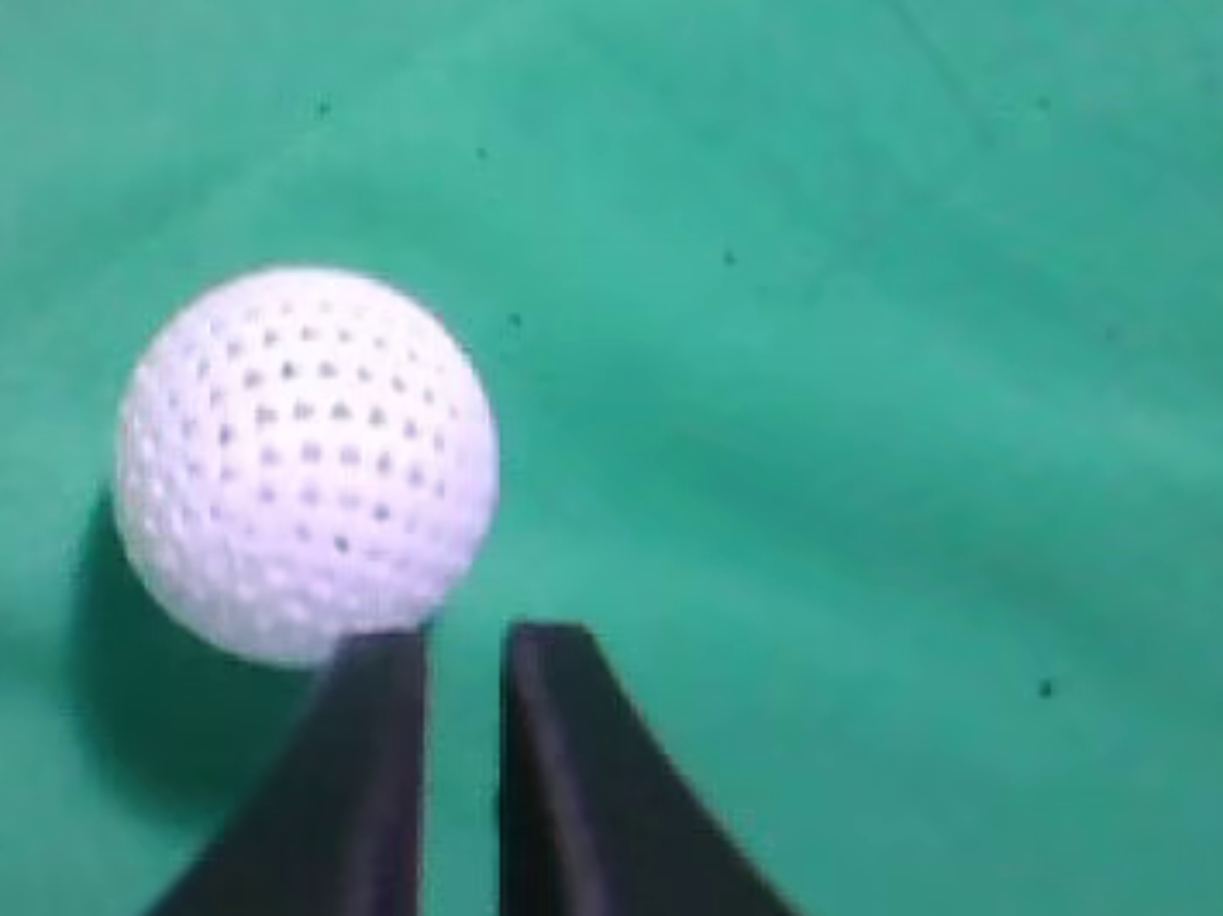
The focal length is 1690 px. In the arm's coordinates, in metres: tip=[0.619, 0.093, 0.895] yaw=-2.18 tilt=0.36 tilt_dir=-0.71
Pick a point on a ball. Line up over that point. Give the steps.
Ball: pixel (301, 428)
Spot straight below the gripper: (440, 568)
Gap right in the picture ~ -0.014 m
Gap up in the picture ~ 0.021 m
Picture right, in the arm's axes = (cos(yaw), sin(yaw)) = (cos(-2.18), sin(-2.18)) = (-0.572, -0.820)
Picture up, in the arm's axes = (-sin(yaw), cos(yaw)) = (0.820, -0.572)
Move = gap right * picture right + gap up * picture up = -0.014 * (-0.572, -0.820) + 0.021 * (0.820, -0.572) = (0.025, -0.001) m
Target = tip + move = (0.619, 0.093) + (0.025, -0.001) = (0.644, 0.092) m
Length of the move = sqrt(0.025**2 + (-0.001)**2) = 0.025 m
Lined up before the move (within 0.02 m)? 0.025 >= 0.02, so no
